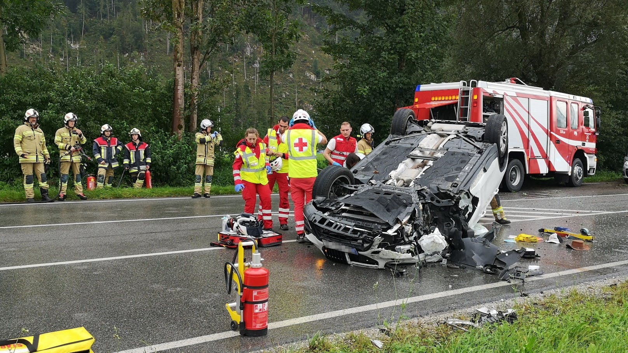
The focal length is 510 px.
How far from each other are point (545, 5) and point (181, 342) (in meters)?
21.6

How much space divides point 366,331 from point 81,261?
12.9ft

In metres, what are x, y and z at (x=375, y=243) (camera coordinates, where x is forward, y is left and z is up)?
(5.75, -0.70, -0.76)

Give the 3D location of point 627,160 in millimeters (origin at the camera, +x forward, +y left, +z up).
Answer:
(18438, -11367, 592)

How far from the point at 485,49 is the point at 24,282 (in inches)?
812

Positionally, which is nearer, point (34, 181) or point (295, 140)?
point (295, 140)

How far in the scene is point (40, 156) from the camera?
12.1 metres

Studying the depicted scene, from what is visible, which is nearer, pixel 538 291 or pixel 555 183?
pixel 538 291

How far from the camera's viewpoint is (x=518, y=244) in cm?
773

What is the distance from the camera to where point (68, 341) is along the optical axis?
3158mm

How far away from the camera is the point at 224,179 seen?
53.2 ft

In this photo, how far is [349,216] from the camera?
6.15 meters

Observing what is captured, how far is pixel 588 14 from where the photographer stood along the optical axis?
20000 millimetres

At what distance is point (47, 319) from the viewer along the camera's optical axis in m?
4.32

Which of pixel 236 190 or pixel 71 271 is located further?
pixel 236 190

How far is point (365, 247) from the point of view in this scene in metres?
5.78

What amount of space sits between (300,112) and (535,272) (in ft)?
12.9

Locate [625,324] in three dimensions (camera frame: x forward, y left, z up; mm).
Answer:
(4145, -2539, -1204)

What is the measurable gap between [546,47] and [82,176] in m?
18.1

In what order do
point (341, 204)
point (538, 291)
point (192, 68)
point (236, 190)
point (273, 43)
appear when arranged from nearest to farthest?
point (538, 291)
point (341, 204)
point (236, 190)
point (192, 68)
point (273, 43)

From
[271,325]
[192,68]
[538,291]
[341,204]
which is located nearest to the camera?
[271,325]

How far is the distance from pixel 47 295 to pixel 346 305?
2916 millimetres

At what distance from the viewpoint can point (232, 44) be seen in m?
19.0
